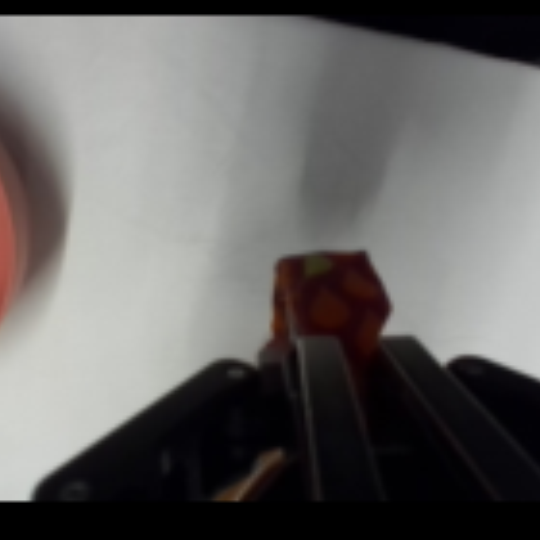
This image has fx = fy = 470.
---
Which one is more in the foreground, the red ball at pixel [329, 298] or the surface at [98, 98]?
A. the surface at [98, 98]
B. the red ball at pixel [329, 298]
B
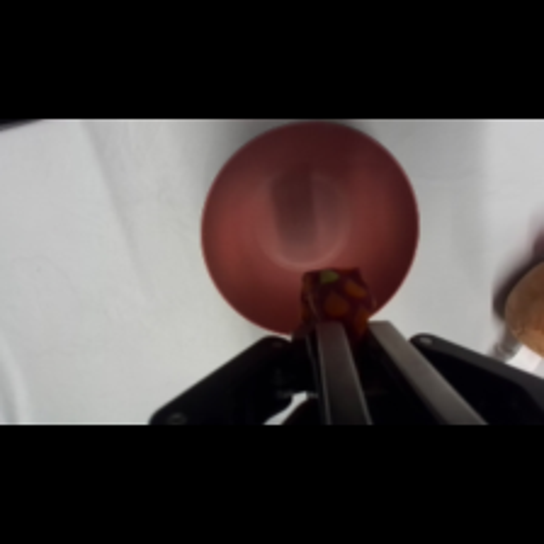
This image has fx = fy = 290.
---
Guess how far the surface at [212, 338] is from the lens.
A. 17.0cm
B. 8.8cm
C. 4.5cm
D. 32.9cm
D
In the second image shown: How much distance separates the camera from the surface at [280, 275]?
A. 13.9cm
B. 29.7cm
B
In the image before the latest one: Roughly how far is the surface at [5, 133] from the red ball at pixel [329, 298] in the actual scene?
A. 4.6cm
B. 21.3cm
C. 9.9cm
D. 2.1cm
B
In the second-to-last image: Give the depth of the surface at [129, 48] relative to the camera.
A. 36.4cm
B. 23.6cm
B
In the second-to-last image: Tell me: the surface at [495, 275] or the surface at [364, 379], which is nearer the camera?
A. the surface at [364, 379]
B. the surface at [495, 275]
A
